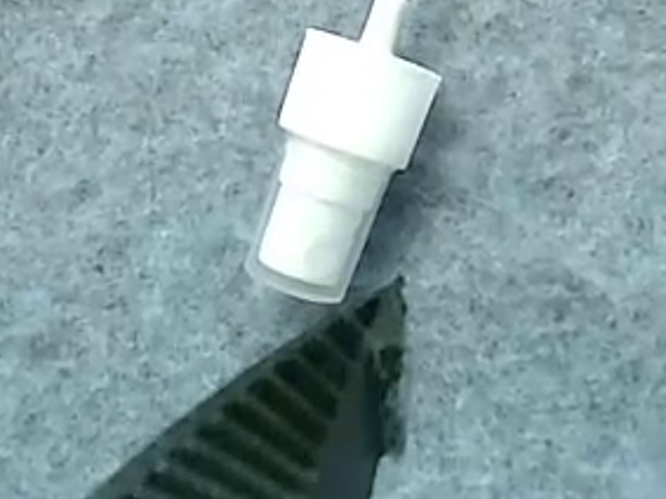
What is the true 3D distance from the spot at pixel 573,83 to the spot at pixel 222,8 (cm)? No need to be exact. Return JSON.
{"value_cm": 6}

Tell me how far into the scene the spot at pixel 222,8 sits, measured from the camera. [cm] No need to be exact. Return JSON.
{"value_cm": 19}

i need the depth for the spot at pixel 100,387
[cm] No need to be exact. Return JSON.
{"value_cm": 19}

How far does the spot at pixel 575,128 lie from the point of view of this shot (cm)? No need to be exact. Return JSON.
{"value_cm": 17}

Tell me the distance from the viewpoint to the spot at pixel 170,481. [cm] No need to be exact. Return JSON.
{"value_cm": 10}

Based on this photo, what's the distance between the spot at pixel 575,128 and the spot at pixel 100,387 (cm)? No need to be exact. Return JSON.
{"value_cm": 9}

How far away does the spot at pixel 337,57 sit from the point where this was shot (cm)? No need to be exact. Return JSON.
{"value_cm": 16}

